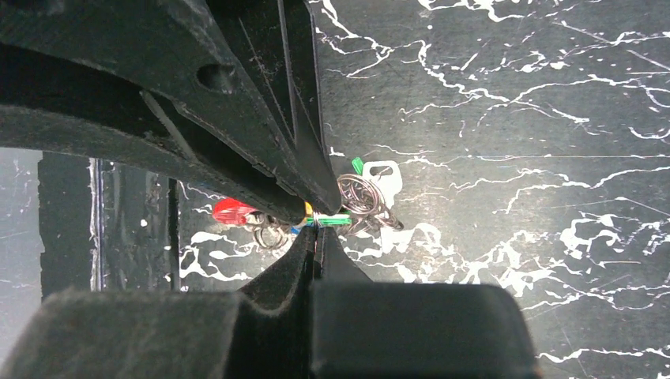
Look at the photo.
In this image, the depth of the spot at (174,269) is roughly 11.5 inches.
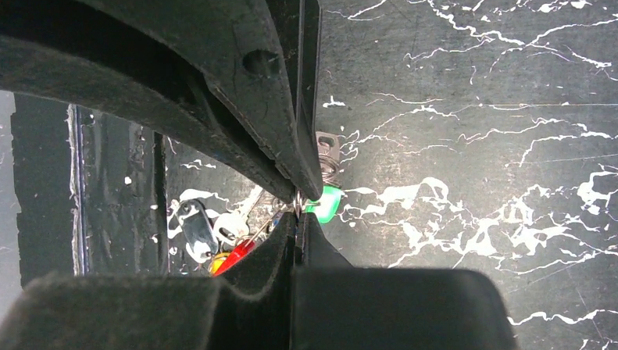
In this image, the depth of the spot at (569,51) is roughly 9.2 inches.
